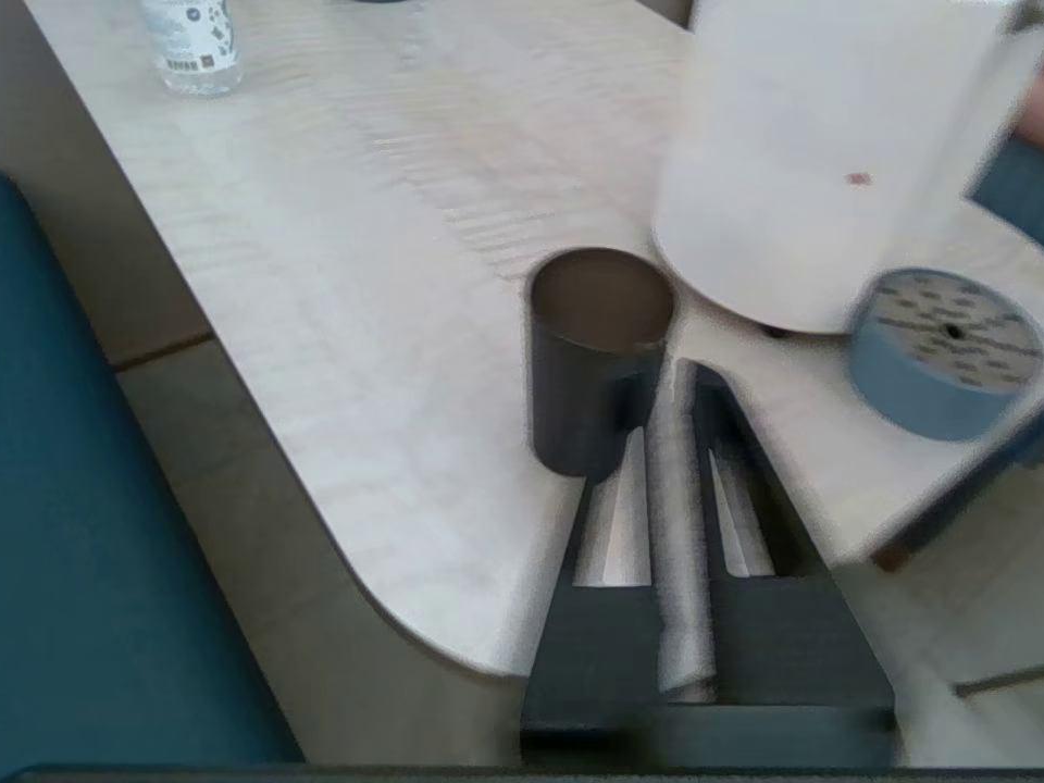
Q1. The round perforated drip tray near <940, 352>: how wide?
A1. 112 mm

Q2. Am I right that the dark tapered cup near <592, 358> is wider than 100 mm? (yes/no)
A2. no

Q3. What is the longest dimension of the dark tapered cup near <592, 358>?
A3. 128 mm

Q4. Please compare the round perforated drip tray near <940, 352> and the dark tapered cup near <592, 358> and say which is nearer to the camera.
A4. the dark tapered cup

